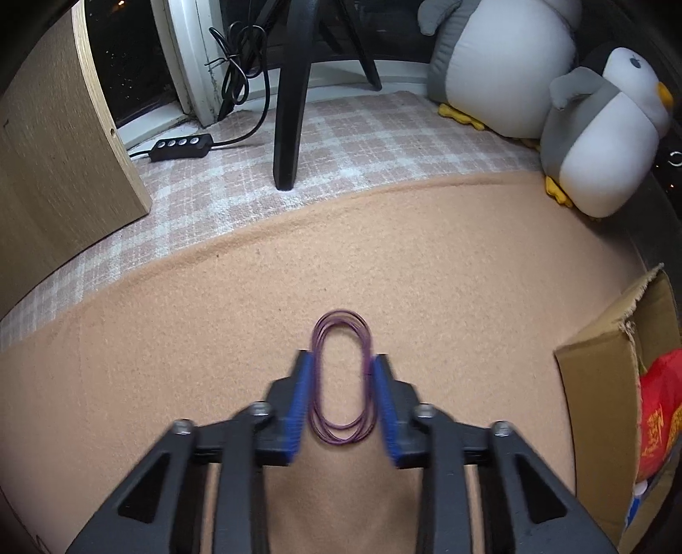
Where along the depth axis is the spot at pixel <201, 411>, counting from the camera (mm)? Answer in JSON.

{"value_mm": 113}

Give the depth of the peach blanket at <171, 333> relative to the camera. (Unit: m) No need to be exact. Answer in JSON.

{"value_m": 0.13}

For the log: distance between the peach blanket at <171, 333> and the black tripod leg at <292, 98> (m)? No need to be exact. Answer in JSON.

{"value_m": 0.16}

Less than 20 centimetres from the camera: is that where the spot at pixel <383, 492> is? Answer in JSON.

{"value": true}

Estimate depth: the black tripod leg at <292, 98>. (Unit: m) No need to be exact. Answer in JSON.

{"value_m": 0.13}

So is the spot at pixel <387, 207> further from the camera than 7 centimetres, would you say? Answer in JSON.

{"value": true}

